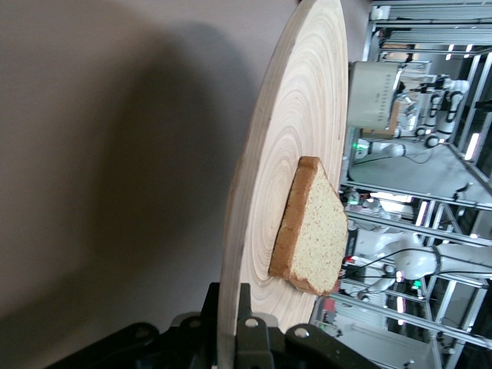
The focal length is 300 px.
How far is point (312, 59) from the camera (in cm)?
19.9
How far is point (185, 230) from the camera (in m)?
0.252
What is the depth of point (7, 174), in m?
0.117
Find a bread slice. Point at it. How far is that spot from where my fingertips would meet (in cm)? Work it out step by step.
Where the fingertips would meet: at (229, 300), depth ≈ 16.4 cm
Bread slice: at (308, 254), depth ≈ 23.3 cm
Ahead = object depth - fingertip depth = 23.3 - 16.4 = 6.9 cm
Right of the fingertips ≈ 5.8 cm
Down from the fingertips ≈ -1.0 cm
Distance = sqrt(ahead^2 + right^2 + down^2) = sqrt(6.9^2 + 5.8^2 + (-1.0)^2) = 9.1 cm
